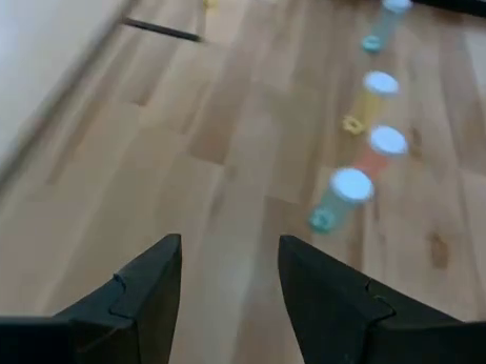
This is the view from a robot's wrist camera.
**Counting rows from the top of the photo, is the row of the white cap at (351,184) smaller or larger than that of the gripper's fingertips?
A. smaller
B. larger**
A.

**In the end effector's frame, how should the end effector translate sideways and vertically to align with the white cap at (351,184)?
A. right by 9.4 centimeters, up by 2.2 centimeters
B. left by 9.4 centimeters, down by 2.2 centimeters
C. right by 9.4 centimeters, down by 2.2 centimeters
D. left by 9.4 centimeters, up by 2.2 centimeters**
C.

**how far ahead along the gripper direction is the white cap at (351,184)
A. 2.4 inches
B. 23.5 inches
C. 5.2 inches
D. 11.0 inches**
C.

